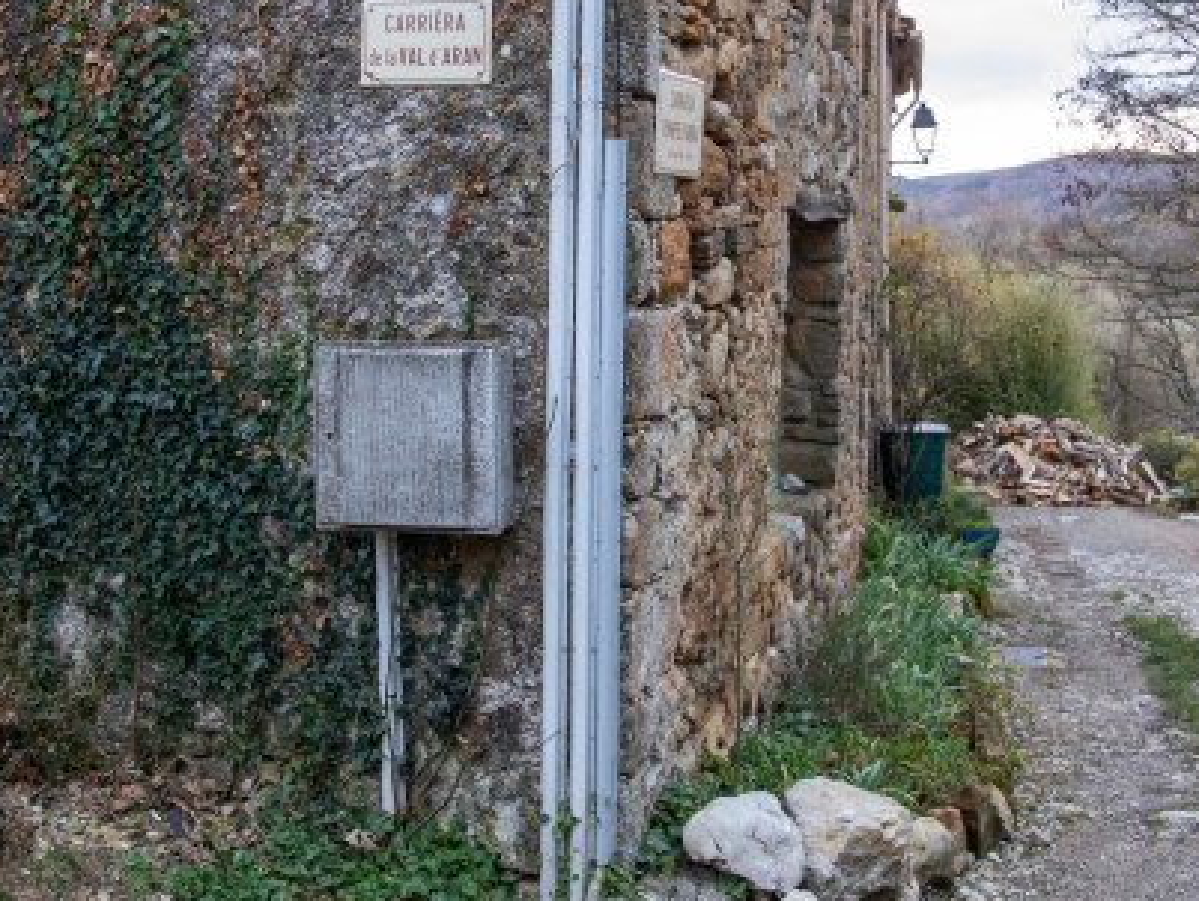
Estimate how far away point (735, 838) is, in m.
4.816
